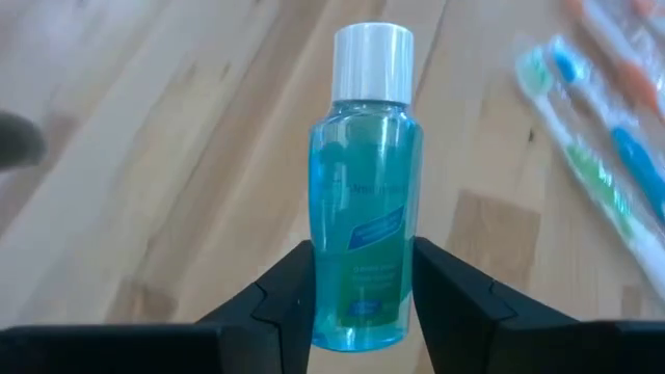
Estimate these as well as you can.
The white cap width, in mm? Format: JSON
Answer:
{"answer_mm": 21}
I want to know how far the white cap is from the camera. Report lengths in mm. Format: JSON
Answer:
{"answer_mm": 88}
